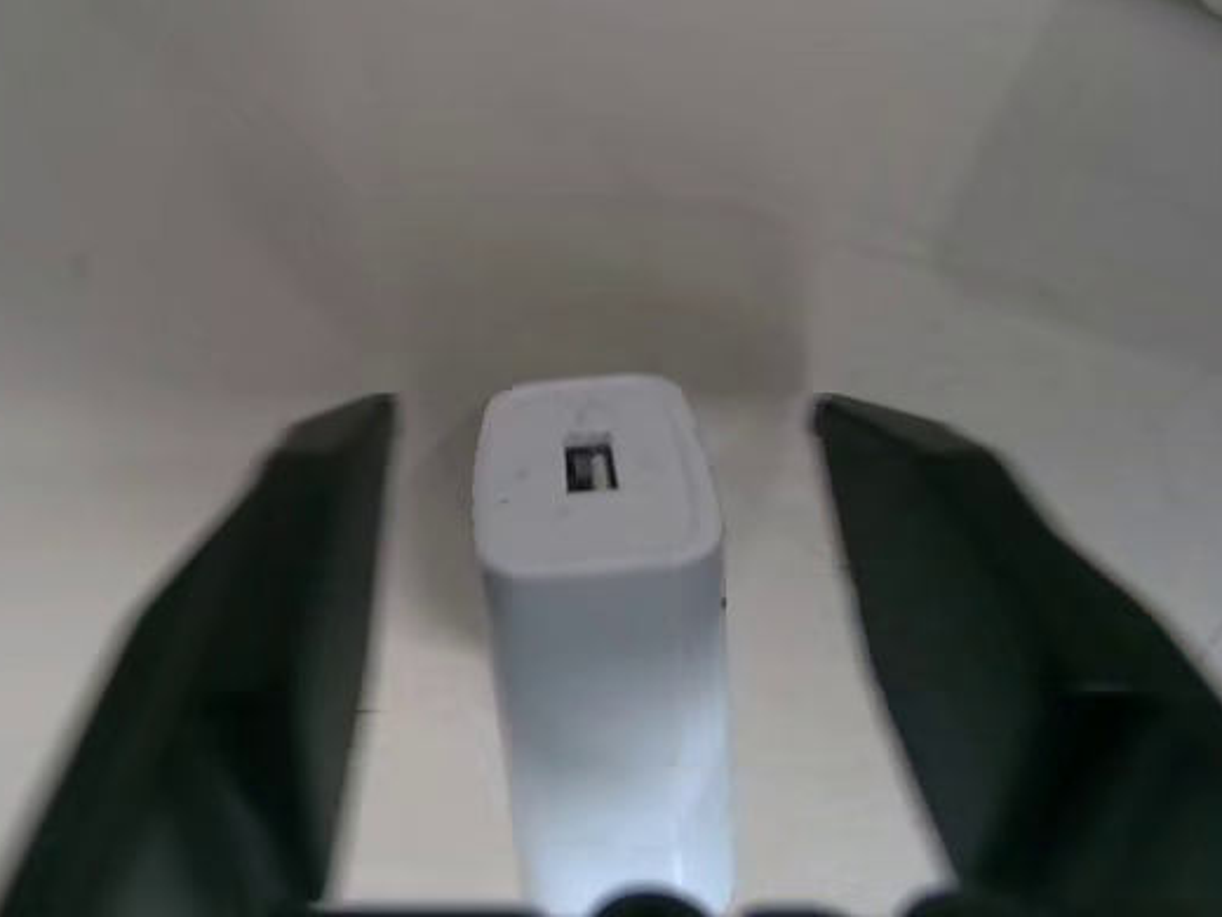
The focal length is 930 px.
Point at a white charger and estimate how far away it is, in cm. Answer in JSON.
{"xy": [598, 586], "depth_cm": 8.4}
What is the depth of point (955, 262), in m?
0.106
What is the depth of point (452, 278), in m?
0.106
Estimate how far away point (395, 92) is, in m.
0.099
